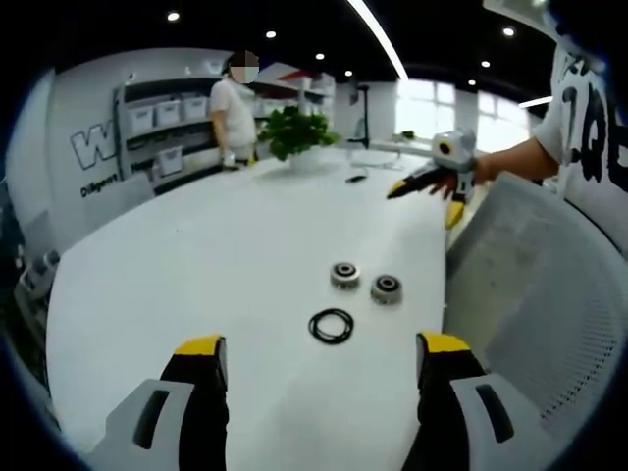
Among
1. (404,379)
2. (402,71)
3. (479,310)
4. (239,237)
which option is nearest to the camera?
(404,379)

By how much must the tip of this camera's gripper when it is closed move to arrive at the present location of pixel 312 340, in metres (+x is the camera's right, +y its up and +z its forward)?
(-0.011, -0.051, 0.093)

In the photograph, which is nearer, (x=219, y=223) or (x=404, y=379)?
(x=404, y=379)

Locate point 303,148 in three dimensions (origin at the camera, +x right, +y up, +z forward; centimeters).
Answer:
(-6.6, 39.4, 83.6)

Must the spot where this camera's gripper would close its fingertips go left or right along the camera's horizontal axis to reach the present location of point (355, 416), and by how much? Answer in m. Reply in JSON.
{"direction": "right", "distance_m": 0.028}

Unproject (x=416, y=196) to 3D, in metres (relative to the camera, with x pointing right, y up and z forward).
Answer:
(0.315, 0.140, 0.612)

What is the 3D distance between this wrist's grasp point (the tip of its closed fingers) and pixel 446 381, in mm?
75

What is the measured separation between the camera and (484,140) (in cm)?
324.3

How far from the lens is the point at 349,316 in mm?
233

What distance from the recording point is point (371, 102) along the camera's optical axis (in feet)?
13.825

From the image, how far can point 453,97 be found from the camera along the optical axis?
3195 mm

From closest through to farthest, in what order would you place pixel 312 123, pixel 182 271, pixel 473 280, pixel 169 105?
pixel 473 280, pixel 182 271, pixel 312 123, pixel 169 105

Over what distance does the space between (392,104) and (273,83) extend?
304.1cm

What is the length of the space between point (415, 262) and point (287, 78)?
13.717 feet

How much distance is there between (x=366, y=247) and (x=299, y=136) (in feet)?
2.147

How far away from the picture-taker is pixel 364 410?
5.34 inches

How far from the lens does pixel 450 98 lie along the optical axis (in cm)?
324.8

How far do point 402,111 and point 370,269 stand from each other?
5137 mm

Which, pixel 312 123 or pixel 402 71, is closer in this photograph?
pixel 312 123

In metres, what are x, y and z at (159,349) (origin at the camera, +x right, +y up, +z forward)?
(-0.198, -0.136, 0.175)

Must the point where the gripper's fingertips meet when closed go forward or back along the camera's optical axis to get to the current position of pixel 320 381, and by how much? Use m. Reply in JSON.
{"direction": "forward", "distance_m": 0.050}

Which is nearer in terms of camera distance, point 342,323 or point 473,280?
point 342,323

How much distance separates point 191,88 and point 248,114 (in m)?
1.513

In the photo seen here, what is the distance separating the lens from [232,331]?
8.53 inches

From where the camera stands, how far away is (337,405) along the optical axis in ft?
0.468

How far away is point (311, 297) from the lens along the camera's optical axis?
26.7cm

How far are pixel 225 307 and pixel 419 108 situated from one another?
5.308 m
